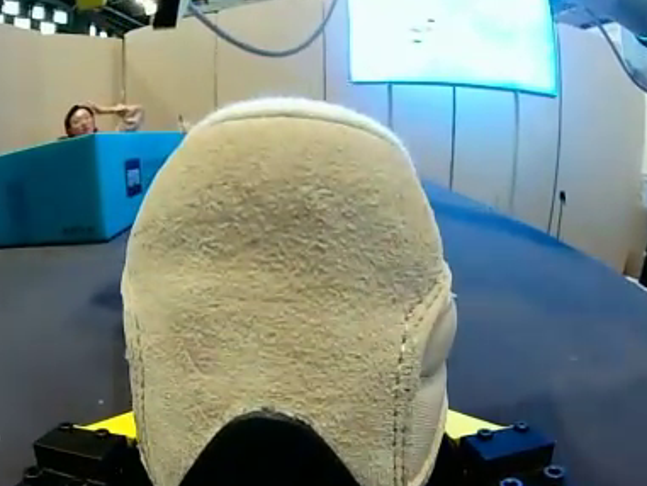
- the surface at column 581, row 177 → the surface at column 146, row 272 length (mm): 2695
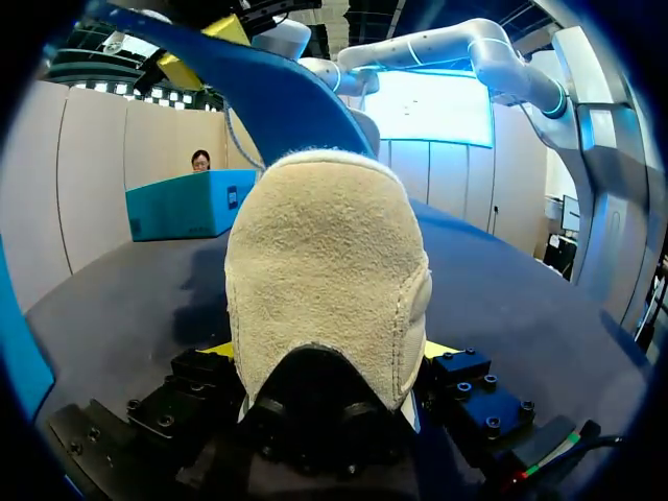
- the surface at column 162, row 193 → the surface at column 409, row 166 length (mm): 2146
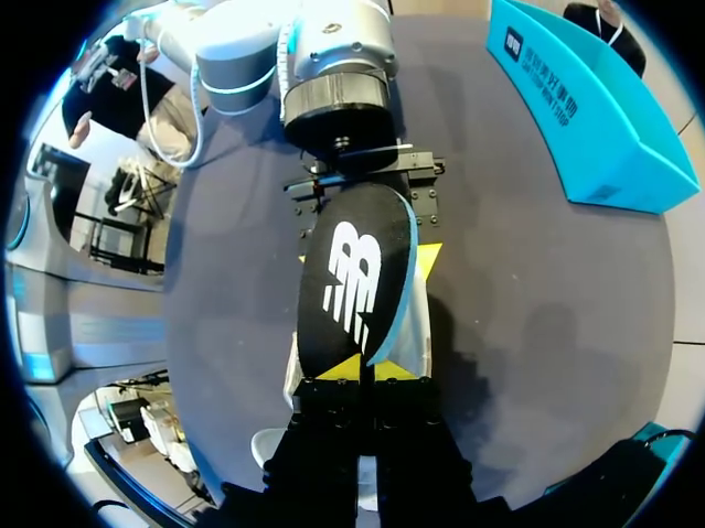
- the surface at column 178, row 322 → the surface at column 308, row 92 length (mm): 389
